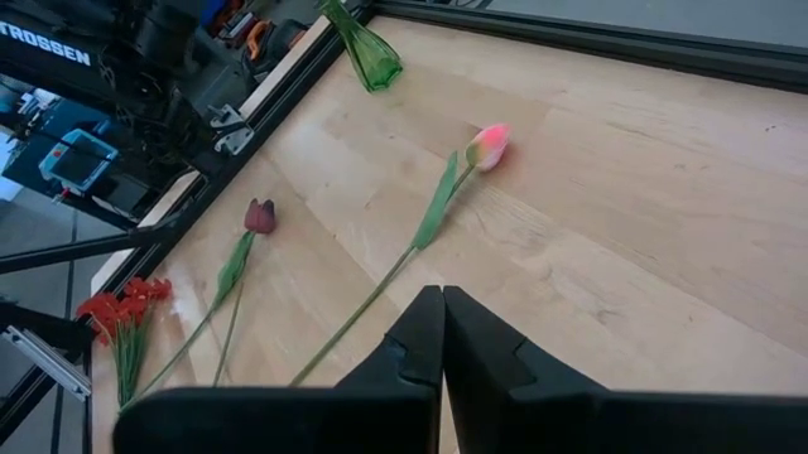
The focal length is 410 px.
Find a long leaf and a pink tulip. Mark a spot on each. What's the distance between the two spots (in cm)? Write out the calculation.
Long leaf: pixel (433, 216), depth ≈ 39.2 cm
Pink tulip: pixel (489, 143), depth ≈ 36.6 cm
Difference in the image plane ≈ 8.1 cm
Depth difference = 39.2 - 36.6 = 2.6 cm
Total distance = sqrt(difference in the image plane^2 + depth difference^2) = sqrt(8.1^2 + 2.6^2) = 8.5 cm
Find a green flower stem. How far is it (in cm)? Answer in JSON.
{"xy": [316, 360], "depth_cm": 39.1}
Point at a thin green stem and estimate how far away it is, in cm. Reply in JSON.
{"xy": [236, 303], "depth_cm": 50.0}
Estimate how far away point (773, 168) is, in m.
0.262
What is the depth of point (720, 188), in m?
0.273
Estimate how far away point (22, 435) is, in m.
0.641
